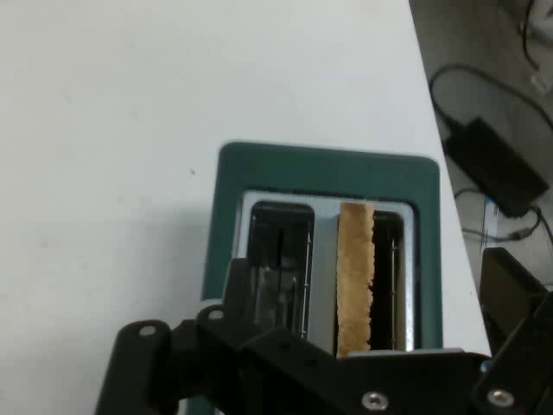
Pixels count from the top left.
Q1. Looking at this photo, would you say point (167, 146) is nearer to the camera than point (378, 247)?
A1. nope

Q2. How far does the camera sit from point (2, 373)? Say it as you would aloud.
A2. four hundred sixteen millimetres

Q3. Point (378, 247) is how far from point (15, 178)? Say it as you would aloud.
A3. three hundred forty-five millimetres

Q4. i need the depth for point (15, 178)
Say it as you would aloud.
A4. four hundred seventy-six millimetres

